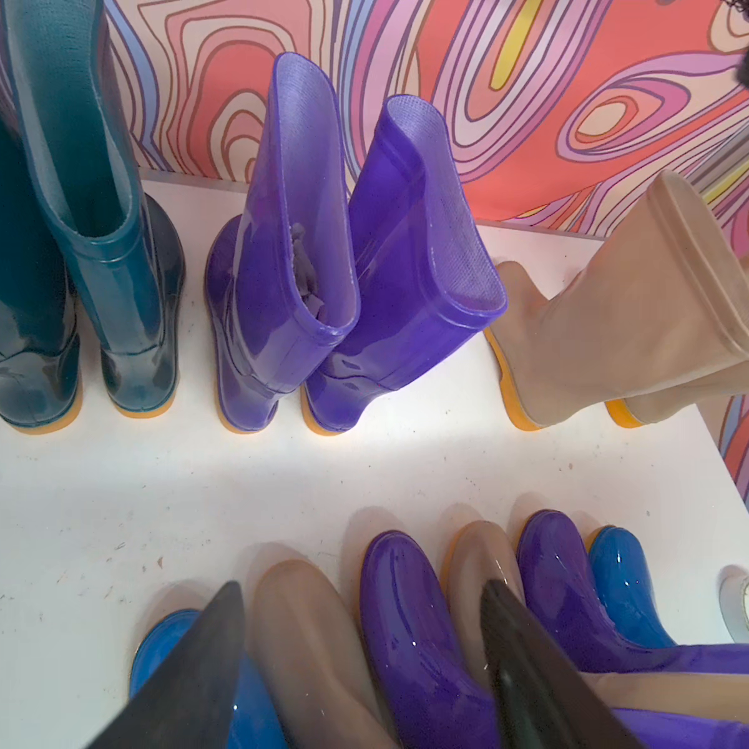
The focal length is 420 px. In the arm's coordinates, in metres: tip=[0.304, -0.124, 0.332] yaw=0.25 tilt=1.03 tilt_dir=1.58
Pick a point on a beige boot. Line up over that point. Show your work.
Beige boot: pixel (657, 316)
Where the gripper would land: (226, 617)
Gap right in the image: about 0.307 m
Gap up in the image: about 0.212 m
Image right, in the arm's axes = (cos(yaw), sin(yaw)) = (cos(0.25), sin(0.25)) = (0.969, 0.247)
Image up, in the arm's axes = (-sin(yaw), cos(yaw)) = (-0.247, 0.969)
Move = gap right * image right + gap up * image up = 0.307 * (0.969, 0.247) + 0.212 * (-0.247, 0.969) = (0.245, 0.281) m
Target = tip + move = (0.304, -0.124) + (0.245, 0.281) = (0.549, 0.157) m
Distance to move = sqrt(0.245^2 + 0.281^2) = 0.373 m
Lined up before the move (within 0.02 m)? 0.373 >= 0.02, so no
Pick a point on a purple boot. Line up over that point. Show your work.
Purple boot: pixel (283, 298)
Where the gripper would land: (226, 617)
Gap right in the image: about -0.016 m, after correcting for the viewing angle (in raw pixels, the point is right of the landing spot)
Gap up in the image: about 0.122 m
Image right, in the arm's axes = (cos(yaw), sin(yaw)) = (cos(0.25), sin(0.25)) = (0.969, 0.247)
Image up, in the arm's axes = (-sin(yaw), cos(yaw)) = (-0.247, 0.969)
Move = gap right * image right + gap up * image up = -0.016 * (0.969, 0.247) + 0.122 * (-0.247, 0.969) = (-0.046, 0.114) m
Target = tip + move = (0.304, -0.124) + (-0.046, 0.114) = (0.258, -0.010) m
Distance to move = sqrt((-0.046)^2 + 0.114^2) = 0.123 m
Lined up before the move (within 0.02 m)? 0.123 >= 0.02, so no
